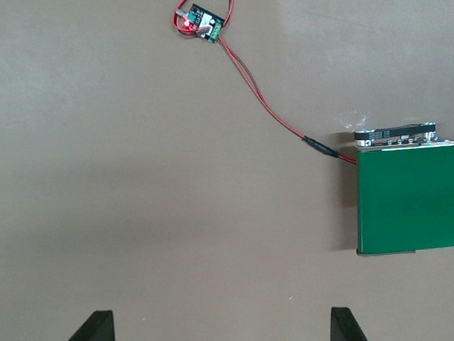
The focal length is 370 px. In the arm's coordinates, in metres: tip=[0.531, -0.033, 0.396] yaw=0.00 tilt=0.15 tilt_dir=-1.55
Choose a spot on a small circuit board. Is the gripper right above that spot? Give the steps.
Small circuit board: at (203, 20)
Going straight down, the gripper lands at: (240, 156)
Error right in the picture ≈ -0.046 m
Error up in the picture ≈ 0.193 m
Picture right, in the arm's axes = (cos(yaw), sin(yaw)) = (cos(0.00), sin(0.00)) = (1.000, 0.000)
Picture up, in the arm's axes = (-sin(yaw), cos(yaw)) = (0.000, 1.000)
Move = error right * picture right + error up * picture up = -0.046 * (1.000, 0.000) + 0.193 * (0.000, 1.000) = (-0.046, 0.193) m
Goal = tip + move = (0.531, -0.033) + (-0.046, 0.193) = (0.485, 0.160) m
Distance to move = sqrt((-0.046)^2 + 0.193^2) = 0.198 m
Lined up (within 0.02 m)? 0.198 >= 0.02, so no
